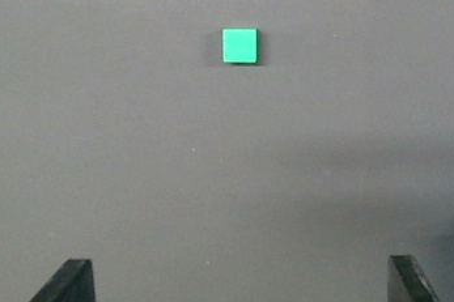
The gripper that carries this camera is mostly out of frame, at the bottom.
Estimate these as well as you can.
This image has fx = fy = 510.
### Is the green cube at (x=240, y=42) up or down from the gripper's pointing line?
Up.

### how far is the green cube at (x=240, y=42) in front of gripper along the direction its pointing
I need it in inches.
15.6 in.

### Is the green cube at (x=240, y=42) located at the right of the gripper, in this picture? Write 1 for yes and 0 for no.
0

